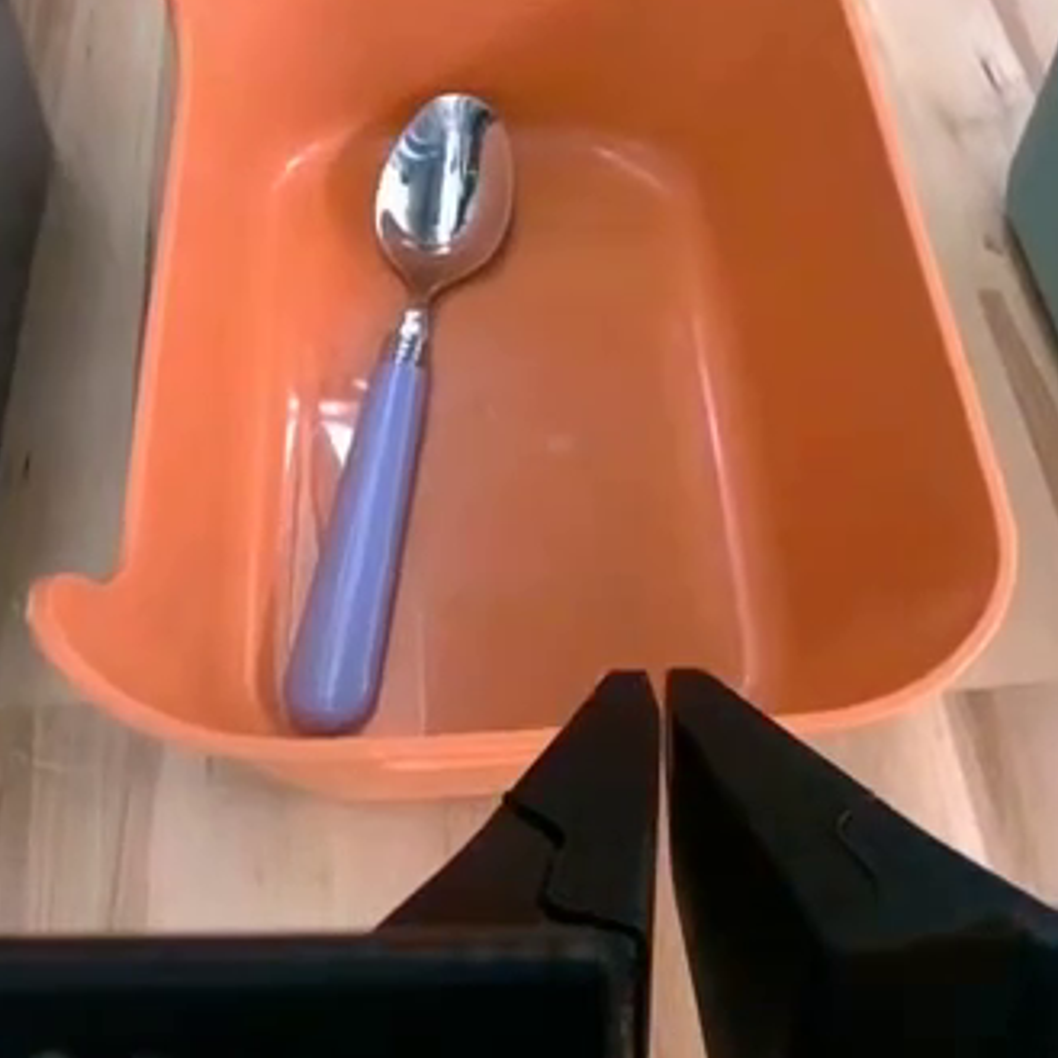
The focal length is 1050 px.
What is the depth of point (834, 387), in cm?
21.4
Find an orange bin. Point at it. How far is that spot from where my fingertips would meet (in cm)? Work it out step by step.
Where the fingertips would meet: pixel (665, 715), depth ≈ 10.9 cm
Orange bin: pixel (930, 438), depth ≈ 17.9 cm
Forward = object depth − fingertip depth = 17.9 − 10.9 = 7.0 cm
Right of the fingertips ≈ 5.2 cm
Down from the fingertips ≈ -3.5 cm
Distance = √(forward² + right² + down²) = √(7.0² + 5.2² + (-3.5)²) = 9.4 cm
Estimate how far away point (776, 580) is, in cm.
23.2
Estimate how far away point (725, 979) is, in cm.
7.8
